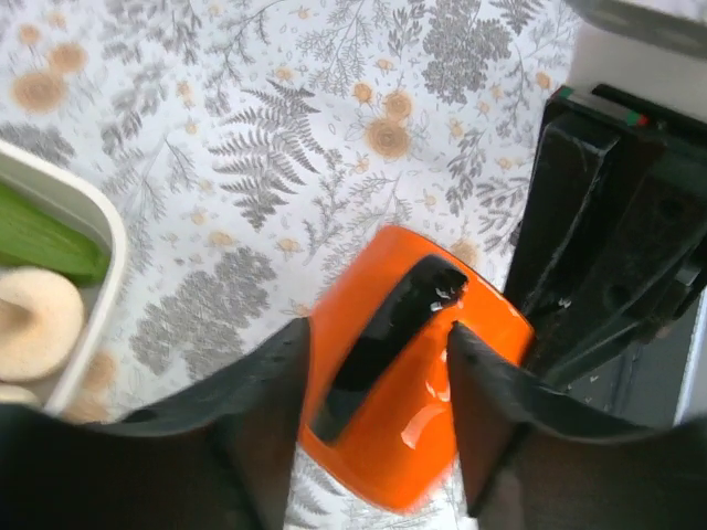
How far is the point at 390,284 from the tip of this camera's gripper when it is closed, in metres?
0.026

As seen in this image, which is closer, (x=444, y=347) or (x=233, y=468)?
(x=233, y=468)

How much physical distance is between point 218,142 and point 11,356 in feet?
0.770

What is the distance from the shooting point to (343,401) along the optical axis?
0.498 feet

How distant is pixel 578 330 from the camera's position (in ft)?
0.520

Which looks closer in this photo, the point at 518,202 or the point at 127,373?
the point at 127,373

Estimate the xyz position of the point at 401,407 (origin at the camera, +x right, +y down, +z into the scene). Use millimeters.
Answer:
(16, 47, 155)

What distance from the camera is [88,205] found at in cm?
34.2

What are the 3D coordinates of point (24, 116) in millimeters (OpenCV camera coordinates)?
(-281, -127, 422)

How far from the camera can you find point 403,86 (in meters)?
0.503

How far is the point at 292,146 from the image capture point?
460mm

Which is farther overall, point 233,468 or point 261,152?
point 261,152

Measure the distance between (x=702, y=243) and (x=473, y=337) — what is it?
102 mm

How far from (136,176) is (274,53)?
0.604ft

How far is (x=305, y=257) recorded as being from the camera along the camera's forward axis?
0.433 meters

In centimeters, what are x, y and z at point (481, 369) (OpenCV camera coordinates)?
(2.7, 2.2, 10.0)

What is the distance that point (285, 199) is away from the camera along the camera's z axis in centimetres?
44.5

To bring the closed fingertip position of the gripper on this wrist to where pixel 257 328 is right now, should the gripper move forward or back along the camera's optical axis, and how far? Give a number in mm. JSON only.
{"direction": "forward", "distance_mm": 260}

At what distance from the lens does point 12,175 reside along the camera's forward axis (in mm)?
353

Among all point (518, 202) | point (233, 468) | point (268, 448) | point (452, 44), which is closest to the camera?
point (233, 468)

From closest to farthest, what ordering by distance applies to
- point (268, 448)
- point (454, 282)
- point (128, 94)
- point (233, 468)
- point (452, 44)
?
point (233, 468) < point (268, 448) < point (454, 282) < point (128, 94) < point (452, 44)

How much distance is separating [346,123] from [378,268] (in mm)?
334

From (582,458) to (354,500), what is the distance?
382mm

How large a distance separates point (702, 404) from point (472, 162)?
34.7 cm

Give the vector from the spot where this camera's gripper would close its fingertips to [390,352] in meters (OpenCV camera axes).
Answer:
(0.005, 0.007, 0.001)

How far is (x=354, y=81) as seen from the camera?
49.3 centimetres

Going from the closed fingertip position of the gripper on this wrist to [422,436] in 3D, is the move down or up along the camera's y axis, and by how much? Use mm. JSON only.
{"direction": "down", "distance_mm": 37}
